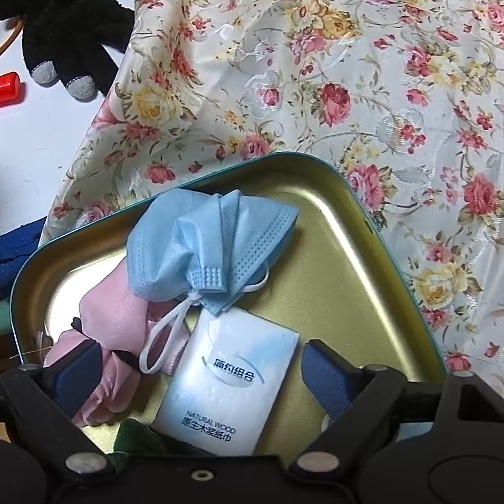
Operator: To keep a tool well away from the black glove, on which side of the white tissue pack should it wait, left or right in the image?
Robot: right
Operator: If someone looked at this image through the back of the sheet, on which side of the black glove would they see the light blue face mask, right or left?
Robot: left
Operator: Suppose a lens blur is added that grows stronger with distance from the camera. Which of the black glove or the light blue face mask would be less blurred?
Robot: the light blue face mask
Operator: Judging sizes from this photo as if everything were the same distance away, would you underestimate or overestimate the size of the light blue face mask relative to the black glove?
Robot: overestimate
